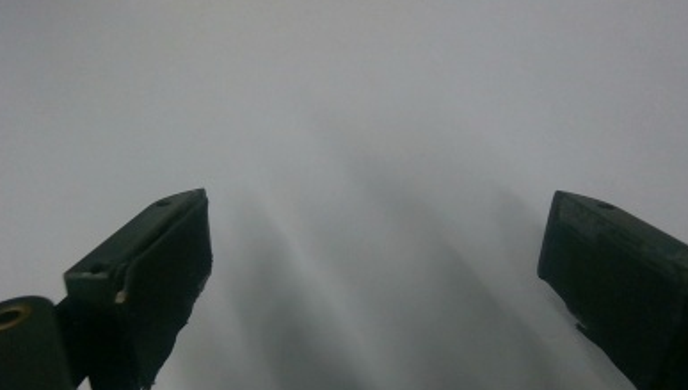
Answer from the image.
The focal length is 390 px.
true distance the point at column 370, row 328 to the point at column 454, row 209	49 mm
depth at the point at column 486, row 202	133 mm
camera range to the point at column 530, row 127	147 mm
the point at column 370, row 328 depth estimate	115 mm
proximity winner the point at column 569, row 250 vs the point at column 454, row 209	the point at column 569, row 250
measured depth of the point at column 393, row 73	165 mm
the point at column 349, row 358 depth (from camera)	112 mm
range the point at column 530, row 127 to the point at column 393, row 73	59 mm
